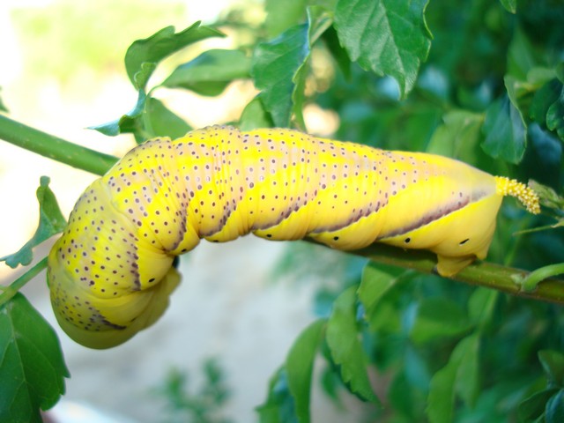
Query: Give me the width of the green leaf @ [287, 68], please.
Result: 1.2 centimeters.
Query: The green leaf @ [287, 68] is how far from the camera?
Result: 20.8 centimeters.
